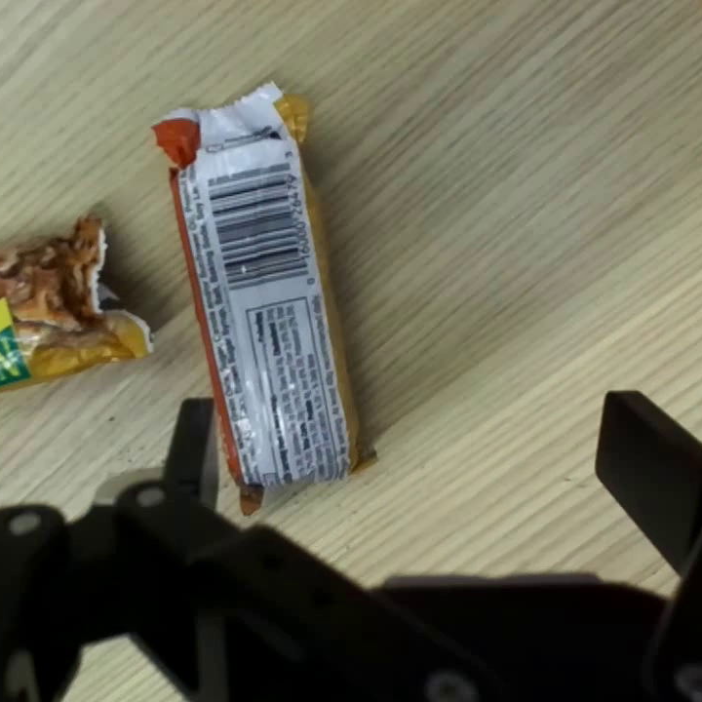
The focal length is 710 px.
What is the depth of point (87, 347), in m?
0.212
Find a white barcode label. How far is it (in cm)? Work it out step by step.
Location: (269, 292)
Edges: (232, 139), (293, 481)
Apparent size = sqrt((293 - 232)**2 + (481 - 139)**2) = 347 px
Physical size ~ 10.2 cm
Distance from the camera = focal length * physical size / apparent size = 710 * 10.2 / 347 = 20.9 cm
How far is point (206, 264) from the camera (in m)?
0.202
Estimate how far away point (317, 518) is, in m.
0.243
